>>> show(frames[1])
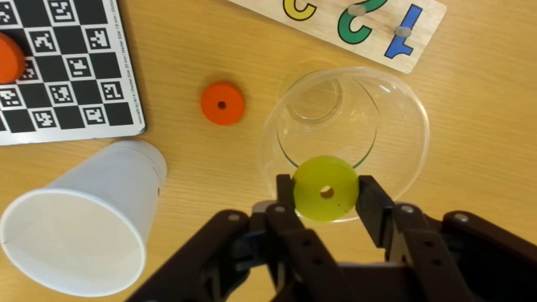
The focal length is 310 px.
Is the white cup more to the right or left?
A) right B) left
B

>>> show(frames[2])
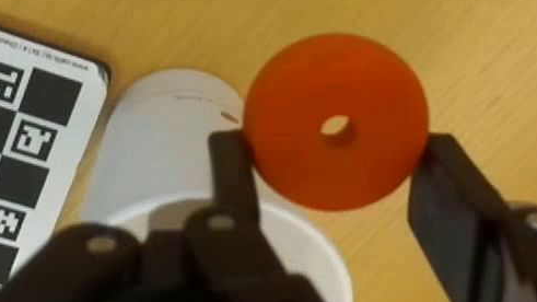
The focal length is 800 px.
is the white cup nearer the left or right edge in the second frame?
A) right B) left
B

